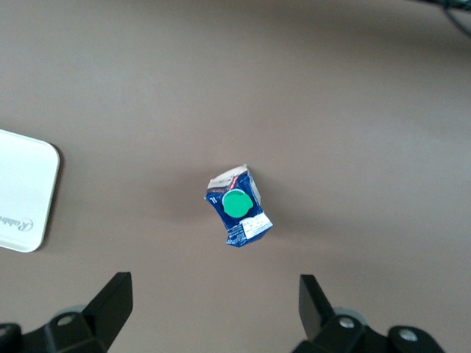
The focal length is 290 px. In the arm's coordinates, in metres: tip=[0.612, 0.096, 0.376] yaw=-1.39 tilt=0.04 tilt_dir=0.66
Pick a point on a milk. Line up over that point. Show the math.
Milk: at (238, 208)
Going straight down, the gripper lands at: (229, 214)
Gap right in the picture ≈ 0.012 m
Gap up in the picture ≈ 0.008 m
Picture right, in the arm's axes = (cos(yaw), sin(yaw)) = (cos(-1.39), sin(-1.39)) = (0.180, -0.984)
Picture up, in the arm's axes = (-sin(yaw), cos(yaw)) = (0.984, 0.180)
Move = gap right · picture right + gap up · picture up = 0.012 · (0.180, -0.984) + 0.008 · (0.984, 0.180) = (0.010, -0.010) m
Goal = tip + move = (0.612, 0.096) + (0.010, -0.010) = (0.622, 0.086) m
Distance to move = √(0.010² + (-0.010)²) = 0.014 m
Lined up already (within 0.02 m)? 0.014 < 0.02, so yes
